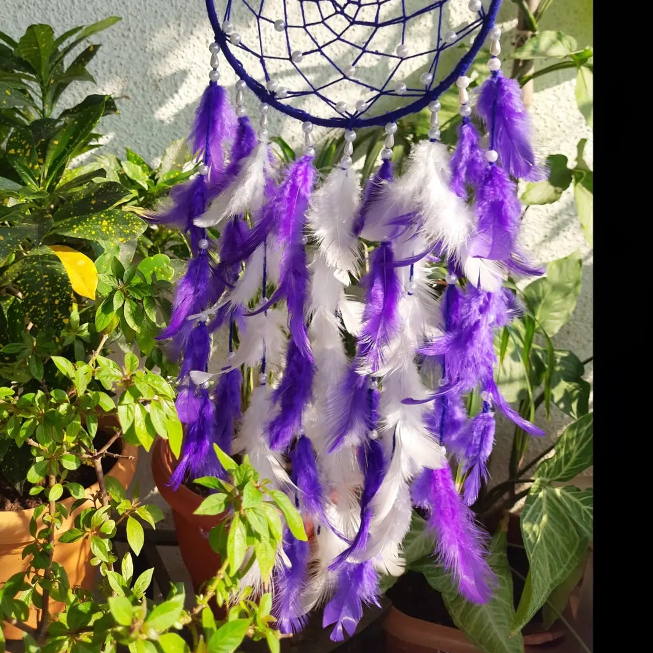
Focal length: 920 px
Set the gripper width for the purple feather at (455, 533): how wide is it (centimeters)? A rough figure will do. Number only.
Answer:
3
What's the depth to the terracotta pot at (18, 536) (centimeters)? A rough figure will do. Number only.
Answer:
79
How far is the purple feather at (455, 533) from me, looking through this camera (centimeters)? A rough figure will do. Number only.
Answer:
72
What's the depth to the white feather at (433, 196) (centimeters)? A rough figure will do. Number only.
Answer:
66
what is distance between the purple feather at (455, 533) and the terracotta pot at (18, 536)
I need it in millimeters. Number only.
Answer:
366
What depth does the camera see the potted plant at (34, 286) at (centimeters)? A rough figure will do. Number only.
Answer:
76
